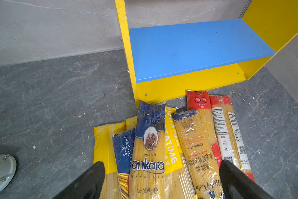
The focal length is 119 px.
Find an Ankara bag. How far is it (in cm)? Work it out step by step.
Location: (149, 139)
Opposite edges: (132, 156), (164, 157)
Size in pixels = √((164 − 132)² + (157 − 156)²) = 32 px
True size ≈ 7.6 cm
Distance = focal length × true size / size in pixels = 119 × 7.6 / 32 = 28.3 cm
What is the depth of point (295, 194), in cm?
34.7
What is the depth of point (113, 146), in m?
0.328
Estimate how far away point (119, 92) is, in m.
0.441
